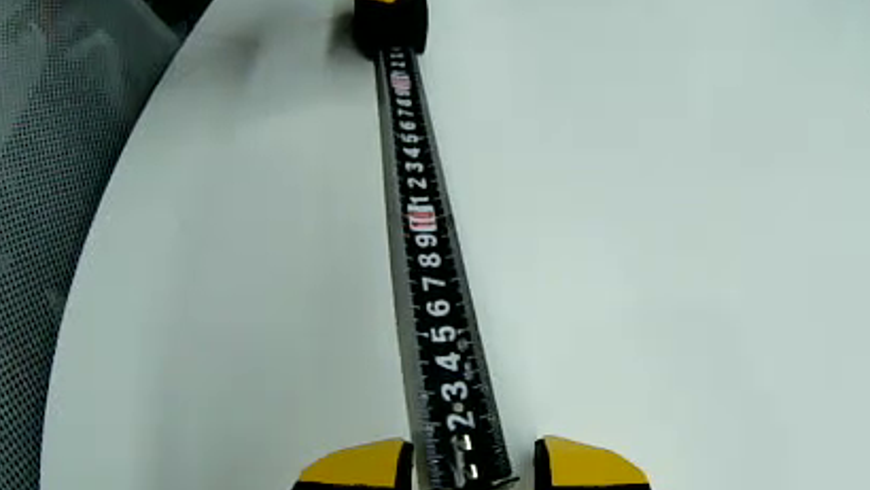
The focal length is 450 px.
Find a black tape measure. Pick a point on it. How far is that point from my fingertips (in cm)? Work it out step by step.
Where the fingertips would meet: at (488, 420), depth ≈ 12.5 cm
Black tape measure: at (461, 450), depth ≈ 12.0 cm
Forward = object depth - fingertip depth = 12.0 - 12.5 = -0.5 cm
Right of the fingertips ≈ -0.8 cm
Down from the fingertips ≈ 0.8 cm
Straight-line distance = √(forward² + right² + down²) = √((-0.5)² + (-0.8)² + 0.8²) = 1.2 cm
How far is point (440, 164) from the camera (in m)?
0.203
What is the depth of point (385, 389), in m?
0.143
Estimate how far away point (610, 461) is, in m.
0.088
